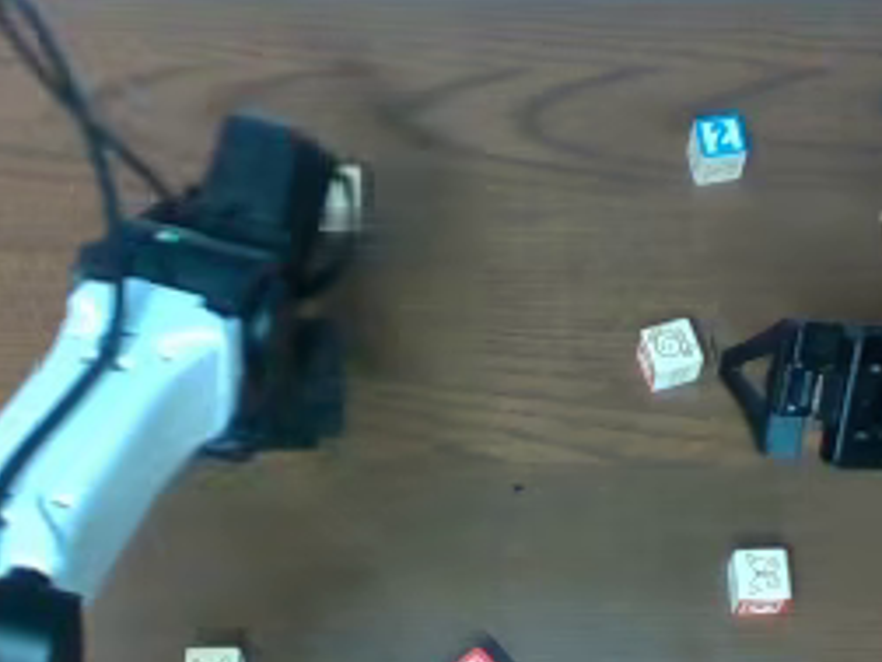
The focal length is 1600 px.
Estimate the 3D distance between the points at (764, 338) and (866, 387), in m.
0.062
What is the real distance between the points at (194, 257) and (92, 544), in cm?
15.0
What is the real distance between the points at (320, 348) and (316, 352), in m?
0.003
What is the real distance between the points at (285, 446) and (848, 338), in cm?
29.7
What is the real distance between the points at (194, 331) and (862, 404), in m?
0.320
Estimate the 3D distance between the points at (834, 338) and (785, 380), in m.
0.031
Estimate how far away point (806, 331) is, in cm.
74.6
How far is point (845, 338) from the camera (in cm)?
74.9
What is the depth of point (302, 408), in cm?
82.9
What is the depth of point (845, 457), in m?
0.753
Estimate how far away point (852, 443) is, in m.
0.753
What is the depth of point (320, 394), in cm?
83.0
